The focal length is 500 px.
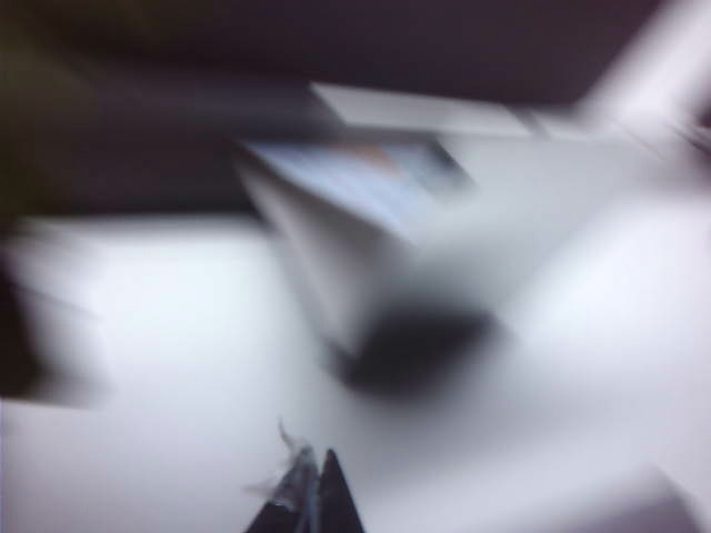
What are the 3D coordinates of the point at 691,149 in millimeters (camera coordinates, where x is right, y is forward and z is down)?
(541, 839, -196)

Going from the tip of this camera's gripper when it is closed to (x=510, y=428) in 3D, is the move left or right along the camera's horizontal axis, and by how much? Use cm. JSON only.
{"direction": "right", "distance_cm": 12.7}

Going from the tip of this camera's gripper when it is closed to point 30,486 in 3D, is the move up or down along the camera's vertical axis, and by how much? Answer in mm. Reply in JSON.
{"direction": "down", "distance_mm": 85}

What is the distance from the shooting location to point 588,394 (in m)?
0.459

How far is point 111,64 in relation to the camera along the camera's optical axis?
1.316 feet

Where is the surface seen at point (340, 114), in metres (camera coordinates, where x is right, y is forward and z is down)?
(-0.026, 0.541, -0.164)

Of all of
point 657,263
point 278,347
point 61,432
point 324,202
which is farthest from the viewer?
point 657,263

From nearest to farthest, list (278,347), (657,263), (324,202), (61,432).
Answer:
1. (61,432)
2. (278,347)
3. (324,202)
4. (657,263)

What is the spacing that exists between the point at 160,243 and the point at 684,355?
0.529m

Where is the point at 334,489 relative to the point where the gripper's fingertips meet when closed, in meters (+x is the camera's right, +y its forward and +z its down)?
(0.004, -0.010, -0.001)

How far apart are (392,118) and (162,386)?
388mm

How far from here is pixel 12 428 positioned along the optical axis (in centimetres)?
29.4

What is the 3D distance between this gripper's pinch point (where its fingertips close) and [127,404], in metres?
0.271

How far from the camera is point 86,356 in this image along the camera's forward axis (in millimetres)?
328

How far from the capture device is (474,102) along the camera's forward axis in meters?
0.595

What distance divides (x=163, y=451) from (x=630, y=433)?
0.386 meters

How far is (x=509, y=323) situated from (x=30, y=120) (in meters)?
0.433

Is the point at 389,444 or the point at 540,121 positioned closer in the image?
the point at 389,444

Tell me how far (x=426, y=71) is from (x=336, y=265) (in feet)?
0.798

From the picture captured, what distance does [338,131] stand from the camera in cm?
52.7

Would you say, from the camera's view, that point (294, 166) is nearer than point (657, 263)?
Yes

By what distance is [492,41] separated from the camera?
522mm

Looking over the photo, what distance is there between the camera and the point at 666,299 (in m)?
0.581

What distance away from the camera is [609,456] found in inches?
16.81

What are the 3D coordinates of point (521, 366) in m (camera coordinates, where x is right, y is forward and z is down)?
(0.139, 0.450, 0.088)

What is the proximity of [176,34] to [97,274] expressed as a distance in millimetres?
202

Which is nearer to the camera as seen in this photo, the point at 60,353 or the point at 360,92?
the point at 60,353
